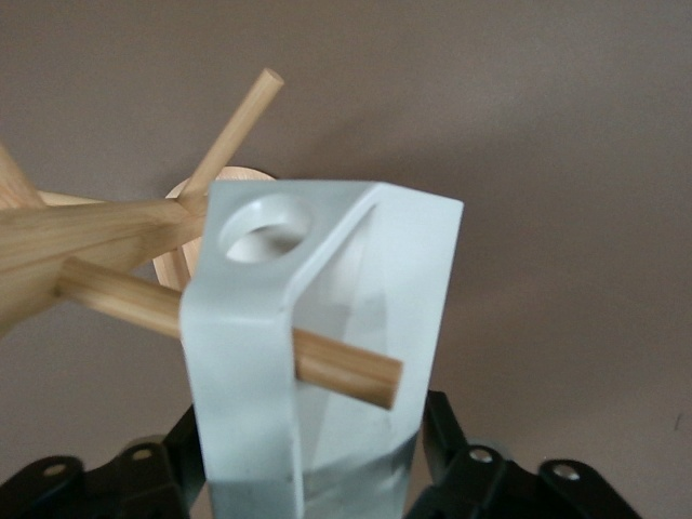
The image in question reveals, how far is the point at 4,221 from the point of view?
0.09 metres

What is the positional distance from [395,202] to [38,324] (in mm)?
366

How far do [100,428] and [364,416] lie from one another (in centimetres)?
34.6

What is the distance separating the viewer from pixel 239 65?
32.8cm

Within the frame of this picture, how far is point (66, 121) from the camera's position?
0.32 m

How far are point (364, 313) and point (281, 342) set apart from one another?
0.123ft

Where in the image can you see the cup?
[323,325]

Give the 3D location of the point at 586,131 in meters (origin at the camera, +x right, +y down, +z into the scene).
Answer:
(0.210, -0.118, 0.368)

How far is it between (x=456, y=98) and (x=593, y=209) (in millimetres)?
163

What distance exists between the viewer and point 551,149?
1.205ft

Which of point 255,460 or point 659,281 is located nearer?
point 255,460

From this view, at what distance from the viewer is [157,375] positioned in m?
0.36

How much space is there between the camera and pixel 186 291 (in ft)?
0.28

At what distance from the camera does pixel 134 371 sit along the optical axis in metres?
0.36

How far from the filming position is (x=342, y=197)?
9.9 centimetres

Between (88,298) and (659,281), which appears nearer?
(88,298)

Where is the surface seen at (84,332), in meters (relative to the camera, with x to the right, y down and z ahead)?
(-0.224, 0.058, 0.351)

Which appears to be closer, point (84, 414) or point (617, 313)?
point (84, 414)
